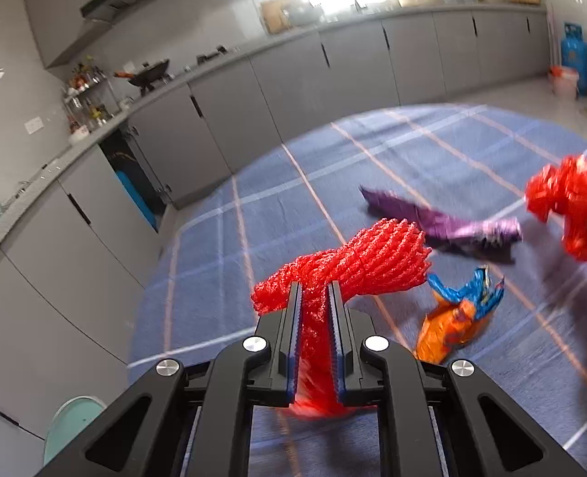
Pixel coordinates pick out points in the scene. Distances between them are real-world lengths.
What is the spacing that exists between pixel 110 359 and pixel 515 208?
3.588ft

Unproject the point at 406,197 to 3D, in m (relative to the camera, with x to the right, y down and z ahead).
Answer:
(0.115, -0.041, 0.269)

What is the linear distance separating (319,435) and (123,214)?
4.353 ft

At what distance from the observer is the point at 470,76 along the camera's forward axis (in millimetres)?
1620

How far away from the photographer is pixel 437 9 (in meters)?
1.264

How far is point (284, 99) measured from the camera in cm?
155.7

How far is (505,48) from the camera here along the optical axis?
147.0cm

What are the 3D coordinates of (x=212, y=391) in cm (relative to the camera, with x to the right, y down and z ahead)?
(-2.0, 3.8, 6.0)

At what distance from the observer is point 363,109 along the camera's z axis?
1.682m

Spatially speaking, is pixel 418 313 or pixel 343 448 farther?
pixel 418 313

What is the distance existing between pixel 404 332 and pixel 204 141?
1701 mm

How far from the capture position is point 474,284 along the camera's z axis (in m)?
0.141

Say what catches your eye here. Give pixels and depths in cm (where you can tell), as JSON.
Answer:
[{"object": "checked tablecloth", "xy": [472, 149], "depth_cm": 28.0}, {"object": "purple wrapper", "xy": [445, 220], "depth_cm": 20.7}, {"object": "red foam net", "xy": [358, 261]}, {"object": "orange-blue wrapper", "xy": [456, 318], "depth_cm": 13.6}]

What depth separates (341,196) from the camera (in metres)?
0.306

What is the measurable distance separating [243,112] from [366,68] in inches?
32.54

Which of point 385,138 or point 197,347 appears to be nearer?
point 197,347

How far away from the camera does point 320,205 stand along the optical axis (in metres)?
0.305

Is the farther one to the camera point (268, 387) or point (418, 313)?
point (418, 313)
